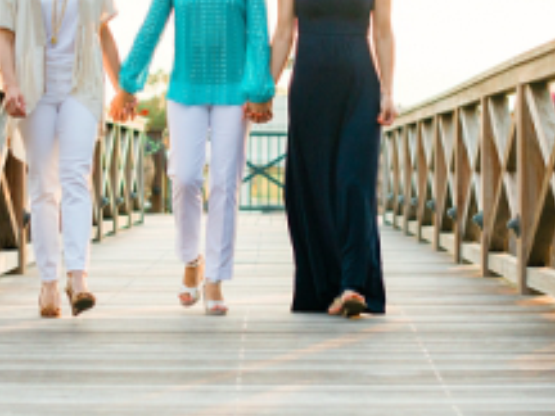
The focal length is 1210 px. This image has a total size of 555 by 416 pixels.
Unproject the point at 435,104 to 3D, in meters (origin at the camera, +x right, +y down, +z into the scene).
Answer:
(1.08, -0.72, 8.30)

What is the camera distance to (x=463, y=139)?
7359 mm

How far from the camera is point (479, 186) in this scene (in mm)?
6755

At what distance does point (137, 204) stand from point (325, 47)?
7780 millimetres

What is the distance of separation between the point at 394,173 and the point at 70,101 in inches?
285

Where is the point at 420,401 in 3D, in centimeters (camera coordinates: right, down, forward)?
(37, 51, 327)

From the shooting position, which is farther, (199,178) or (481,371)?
(199,178)

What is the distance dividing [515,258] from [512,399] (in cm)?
263

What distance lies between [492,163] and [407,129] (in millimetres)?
3732

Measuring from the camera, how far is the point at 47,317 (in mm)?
4665

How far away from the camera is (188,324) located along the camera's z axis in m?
4.50

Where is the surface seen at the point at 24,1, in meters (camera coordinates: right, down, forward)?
(-0.93, -0.76, 4.37)

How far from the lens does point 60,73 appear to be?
14.6ft

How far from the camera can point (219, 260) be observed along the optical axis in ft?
15.5

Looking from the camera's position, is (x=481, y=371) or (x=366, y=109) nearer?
(x=481, y=371)

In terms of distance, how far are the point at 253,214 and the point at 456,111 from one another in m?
7.30

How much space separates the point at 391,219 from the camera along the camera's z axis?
441 inches

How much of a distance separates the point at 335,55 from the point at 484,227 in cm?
199

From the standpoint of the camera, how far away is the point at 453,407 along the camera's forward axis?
3.22 m

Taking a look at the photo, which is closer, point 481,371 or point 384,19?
point 481,371

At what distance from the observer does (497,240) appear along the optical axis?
21.1 ft
